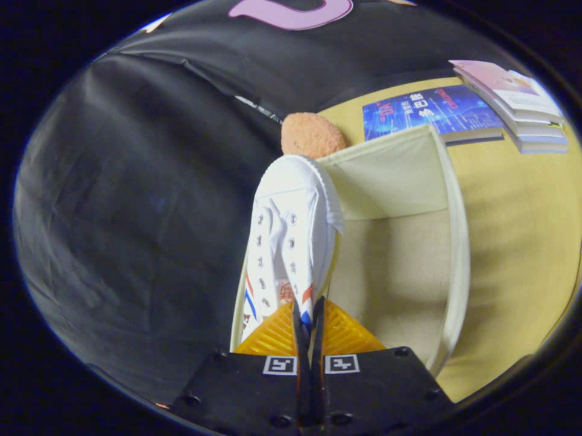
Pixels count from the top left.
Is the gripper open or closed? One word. Closed
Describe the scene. A gripper with orange fingers is at a white lace-up style shoe with red and blue stripes, beside an open cream-coloured box. Behind the box are a rough orange-pink object, a blue book and a stack of other books on a yellowish surface. Black material covers the left side of the view.
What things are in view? White shoe, open box, books, orange-pink object, black material, gripper
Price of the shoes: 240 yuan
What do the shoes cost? The shoes cost 240 yuan.
Distance of the blue book located at (431,112) relative to point (436,297)? Use cm. Just the number. 34.3
